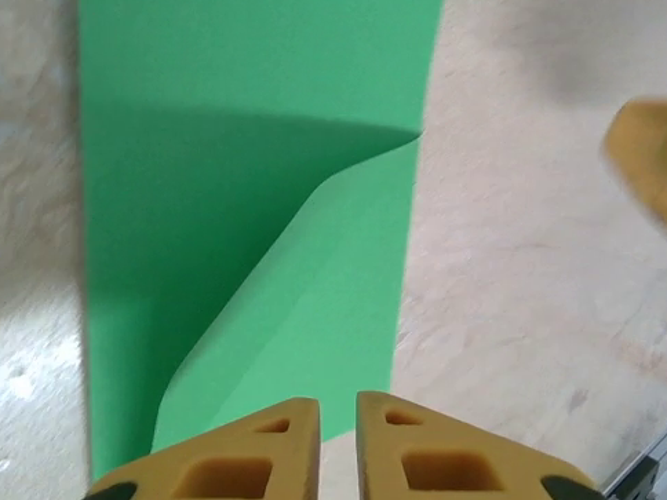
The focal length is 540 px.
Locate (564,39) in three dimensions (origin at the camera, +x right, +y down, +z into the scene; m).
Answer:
(0.086, -0.078, 0.195)

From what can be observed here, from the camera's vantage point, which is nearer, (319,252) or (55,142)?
(55,142)

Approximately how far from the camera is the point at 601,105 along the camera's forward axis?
0.230 m

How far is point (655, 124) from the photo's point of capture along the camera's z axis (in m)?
0.143

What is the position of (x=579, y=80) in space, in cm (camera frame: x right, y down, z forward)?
(9.9, -6.8, 21.2)

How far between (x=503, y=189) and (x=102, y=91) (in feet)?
0.482

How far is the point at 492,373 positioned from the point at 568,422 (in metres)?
0.116

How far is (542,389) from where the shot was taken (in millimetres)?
280

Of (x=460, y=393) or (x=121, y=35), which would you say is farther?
(x=460, y=393)

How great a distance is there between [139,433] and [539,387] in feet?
0.700

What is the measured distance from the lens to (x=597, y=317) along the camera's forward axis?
30.0cm

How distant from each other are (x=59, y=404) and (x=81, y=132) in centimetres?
5.8

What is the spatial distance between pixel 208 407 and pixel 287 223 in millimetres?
52

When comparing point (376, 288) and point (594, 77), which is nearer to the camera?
point (376, 288)

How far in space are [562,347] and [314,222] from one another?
0.193m

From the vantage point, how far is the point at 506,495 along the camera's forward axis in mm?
62

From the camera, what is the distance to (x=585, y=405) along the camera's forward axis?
1.083 ft

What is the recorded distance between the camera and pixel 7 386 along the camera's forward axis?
107 mm

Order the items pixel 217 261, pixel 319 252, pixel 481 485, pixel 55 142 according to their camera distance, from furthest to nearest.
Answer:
pixel 319 252
pixel 217 261
pixel 55 142
pixel 481 485

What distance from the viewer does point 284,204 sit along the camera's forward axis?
0.449 ft

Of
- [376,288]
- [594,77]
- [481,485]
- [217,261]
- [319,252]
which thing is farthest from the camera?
[594,77]

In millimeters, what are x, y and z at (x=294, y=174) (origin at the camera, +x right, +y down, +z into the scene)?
(-10, -19, 136)

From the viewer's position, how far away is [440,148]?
0.169m
